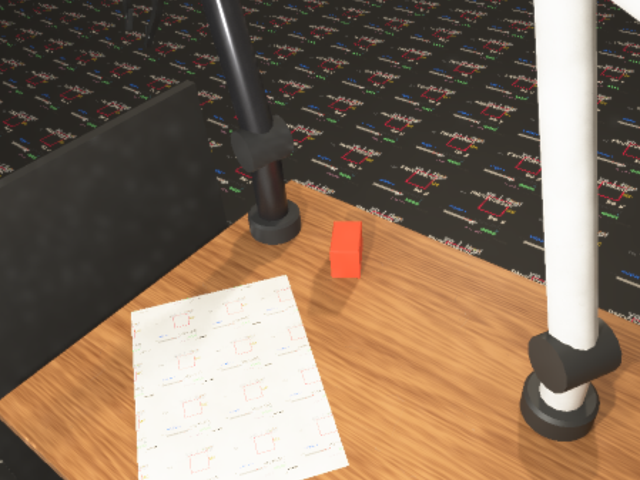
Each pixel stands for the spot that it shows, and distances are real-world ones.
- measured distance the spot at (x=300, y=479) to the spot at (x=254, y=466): 2.0 in
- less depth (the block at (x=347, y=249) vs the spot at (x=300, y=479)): the spot at (x=300, y=479)
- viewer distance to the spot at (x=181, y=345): 30.4 in
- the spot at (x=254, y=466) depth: 25.2 in
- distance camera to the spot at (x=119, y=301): 43.7 in
